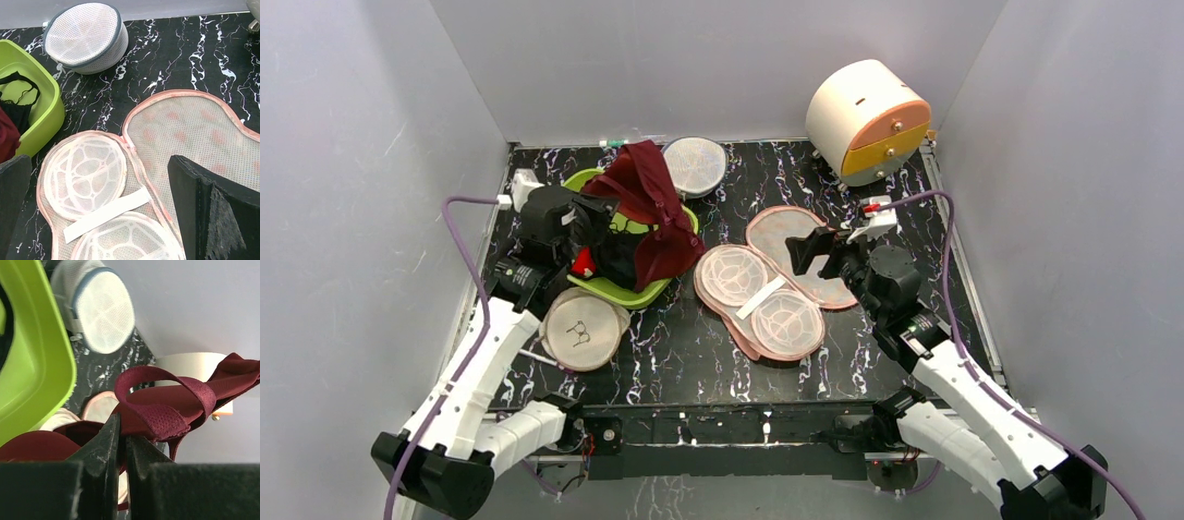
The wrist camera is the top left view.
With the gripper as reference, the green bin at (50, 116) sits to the left.
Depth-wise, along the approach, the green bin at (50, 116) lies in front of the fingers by 21.1cm.
